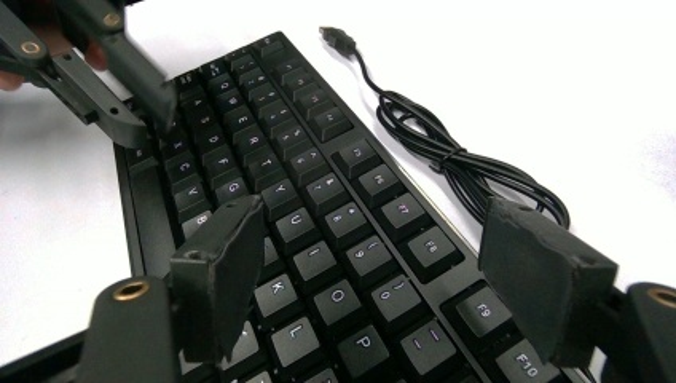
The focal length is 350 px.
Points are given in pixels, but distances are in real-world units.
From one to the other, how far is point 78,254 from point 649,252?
0.264 m

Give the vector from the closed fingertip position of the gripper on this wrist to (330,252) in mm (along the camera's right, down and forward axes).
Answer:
(-11, 15, 24)

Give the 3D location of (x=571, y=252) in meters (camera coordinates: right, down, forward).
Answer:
(0.045, 0.011, 0.065)

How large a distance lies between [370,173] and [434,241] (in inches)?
1.66

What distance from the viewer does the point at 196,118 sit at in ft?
0.661

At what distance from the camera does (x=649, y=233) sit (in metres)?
0.143

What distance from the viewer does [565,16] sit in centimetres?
23.6

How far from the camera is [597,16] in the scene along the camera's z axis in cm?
23.1

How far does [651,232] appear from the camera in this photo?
143 millimetres

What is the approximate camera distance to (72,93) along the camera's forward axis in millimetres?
158

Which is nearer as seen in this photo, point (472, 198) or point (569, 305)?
point (569, 305)

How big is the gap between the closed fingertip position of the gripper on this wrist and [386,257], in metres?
0.027

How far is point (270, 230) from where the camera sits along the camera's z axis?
0.153 meters

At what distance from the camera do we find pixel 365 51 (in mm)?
246

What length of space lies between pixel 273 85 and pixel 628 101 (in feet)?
0.649

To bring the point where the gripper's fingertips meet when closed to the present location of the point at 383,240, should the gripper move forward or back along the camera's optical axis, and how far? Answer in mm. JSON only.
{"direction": "forward", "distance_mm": 27}

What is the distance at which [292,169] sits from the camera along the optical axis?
166 mm

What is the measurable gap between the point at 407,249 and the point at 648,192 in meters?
0.117

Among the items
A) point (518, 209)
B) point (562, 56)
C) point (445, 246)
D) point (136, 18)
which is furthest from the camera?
point (136, 18)

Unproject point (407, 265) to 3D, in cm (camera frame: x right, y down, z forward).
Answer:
(2.7, 2.8, 13.2)

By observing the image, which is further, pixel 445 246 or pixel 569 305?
pixel 445 246

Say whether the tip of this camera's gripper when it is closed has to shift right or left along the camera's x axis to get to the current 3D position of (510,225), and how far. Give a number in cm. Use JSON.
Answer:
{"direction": "right", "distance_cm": 3.2}

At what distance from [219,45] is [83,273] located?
19.4 centimetres

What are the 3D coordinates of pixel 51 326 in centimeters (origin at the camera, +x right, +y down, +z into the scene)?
(-13.1, 6.1, 15.8)

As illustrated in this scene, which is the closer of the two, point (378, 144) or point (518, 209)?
point (518, 209)

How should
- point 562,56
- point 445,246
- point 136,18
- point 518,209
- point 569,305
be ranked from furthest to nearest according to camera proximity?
point 136,18, point 562,56, point 445,246, point 518,209, point 569,305

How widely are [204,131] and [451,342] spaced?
0.160 m
